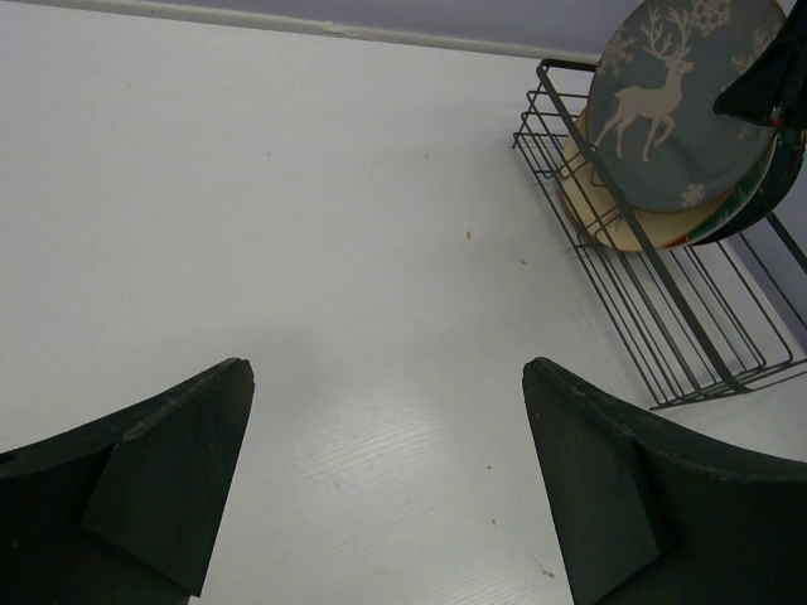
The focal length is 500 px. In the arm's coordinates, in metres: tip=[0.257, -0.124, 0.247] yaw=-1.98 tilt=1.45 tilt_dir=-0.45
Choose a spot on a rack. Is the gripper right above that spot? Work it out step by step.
Rack: pixel (699, 328)
Spot straight below the gripper: (278, 503)
Offset right in the picture ≈ 0.324 m
Offset up in the picture ≈ 0.144 m
Picture right, in the arm's axes = (cos(yaw), sin(yaw)) = (cos(-1.98), sin(-1.98)) = (-0.398, -0.917)
Picture up, in the arm's axes = (-sin(yaw), cos(yaw)) = (0.917, -0.398)
Move = offset right × picture right + offset up × picture up = 0.324 × (-0.398, -0.917) + 0.144 × (0.917, -0.398) = (0.003, -0.354) m
Goal = tip + move = (0.257, -0.124) + (0.003, -0.354) = (0.260, -0.478) m
Distance to move = √(0.003² + (-0.354)²) = 0.354 m
Lined up (within 0.02 m)? 0.354 ≥ 0.02, so no
